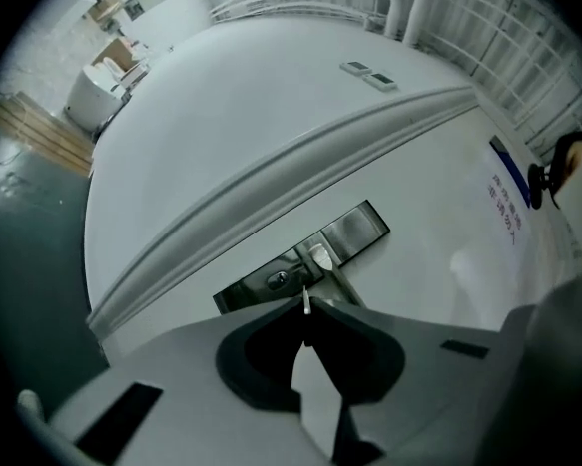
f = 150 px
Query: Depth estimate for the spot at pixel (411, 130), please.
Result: 253 mm
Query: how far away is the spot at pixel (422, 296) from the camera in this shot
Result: 202 mm
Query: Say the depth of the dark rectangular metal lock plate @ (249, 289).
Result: 245 mm
